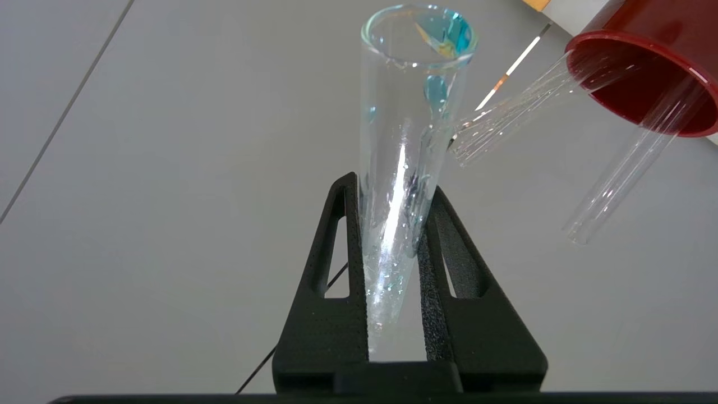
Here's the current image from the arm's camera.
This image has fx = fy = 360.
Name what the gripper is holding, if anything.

A clear, tube-like container

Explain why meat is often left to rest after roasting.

Resting lets the juices settle back through the meat, so less runs out when it is cut.

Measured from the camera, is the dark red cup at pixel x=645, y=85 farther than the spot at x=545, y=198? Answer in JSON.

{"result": false}

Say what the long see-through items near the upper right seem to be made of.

Clear glass or plastic

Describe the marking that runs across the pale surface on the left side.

A thin, dark diagonal line

